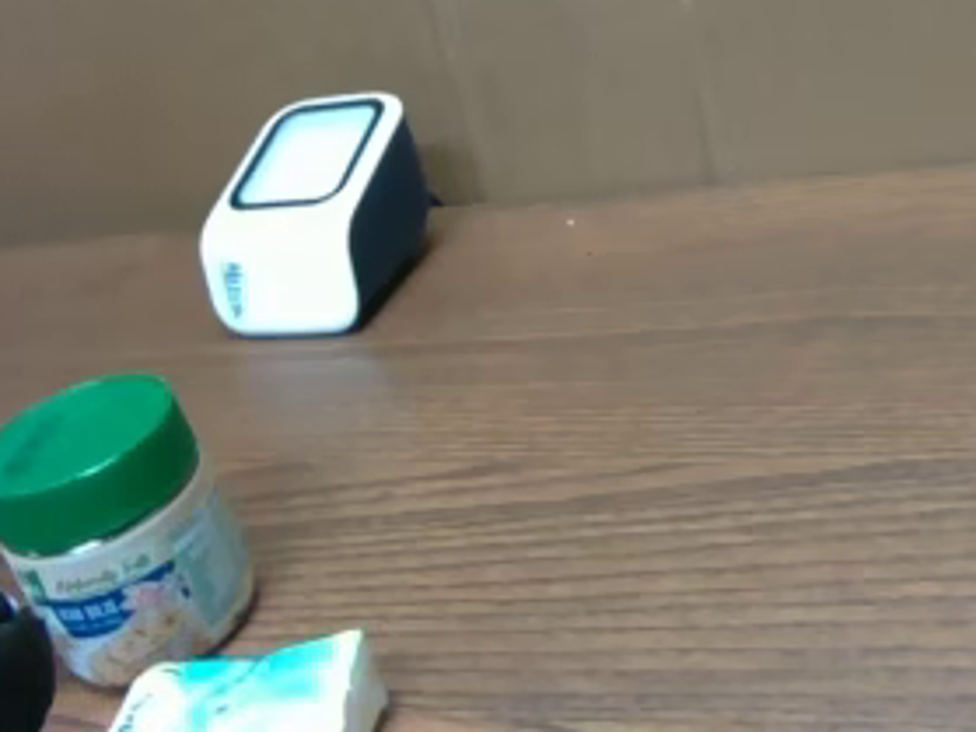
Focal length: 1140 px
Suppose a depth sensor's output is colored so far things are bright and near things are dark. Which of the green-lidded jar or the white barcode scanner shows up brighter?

The white barcode scanner

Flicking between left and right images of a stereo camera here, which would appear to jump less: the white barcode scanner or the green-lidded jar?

The white barcode scanner

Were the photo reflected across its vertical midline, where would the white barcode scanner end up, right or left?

Right

